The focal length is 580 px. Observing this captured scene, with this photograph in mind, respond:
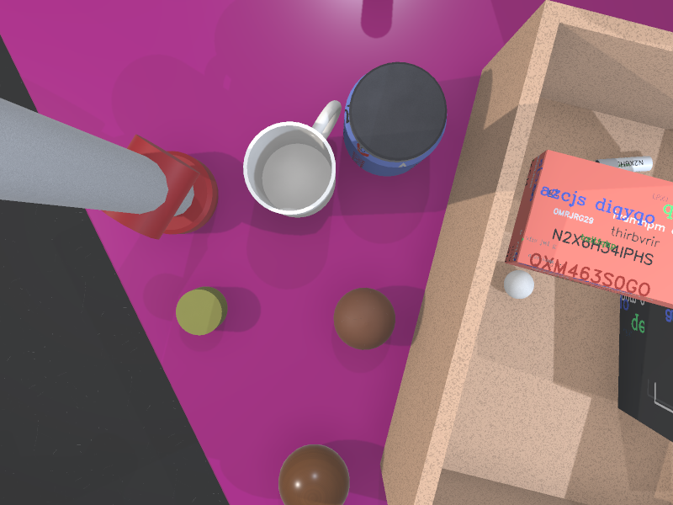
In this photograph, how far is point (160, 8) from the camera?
55.8cm

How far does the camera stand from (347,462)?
22.61 inches

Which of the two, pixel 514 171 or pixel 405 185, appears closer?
pixel 514 171

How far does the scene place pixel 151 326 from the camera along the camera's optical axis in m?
0.569

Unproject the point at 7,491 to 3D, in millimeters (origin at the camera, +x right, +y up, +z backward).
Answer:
(-873, -632, -1533)

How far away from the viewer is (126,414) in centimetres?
152.6

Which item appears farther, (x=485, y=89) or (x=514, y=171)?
(x=485, y=89)

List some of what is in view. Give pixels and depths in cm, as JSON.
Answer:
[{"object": "cap", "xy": [201, 310], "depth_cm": 53.9}, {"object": "ball", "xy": [518, 284], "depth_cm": 53.8}, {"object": "battery", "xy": [629, 163], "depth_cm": 54.7}]

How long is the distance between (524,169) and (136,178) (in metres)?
0.364

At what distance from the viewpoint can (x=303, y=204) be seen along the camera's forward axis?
56.1 cm

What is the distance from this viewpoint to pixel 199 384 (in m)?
0.571

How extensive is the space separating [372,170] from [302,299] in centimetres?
14.3

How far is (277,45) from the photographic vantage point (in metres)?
0.559

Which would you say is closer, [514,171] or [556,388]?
[514,171]

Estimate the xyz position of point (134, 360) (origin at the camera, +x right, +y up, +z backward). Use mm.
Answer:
(-532, -284, -1521)

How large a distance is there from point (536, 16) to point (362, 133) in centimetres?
14.9

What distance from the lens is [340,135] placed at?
56.2 centimetres

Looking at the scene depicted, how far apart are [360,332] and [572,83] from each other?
11.17 inches
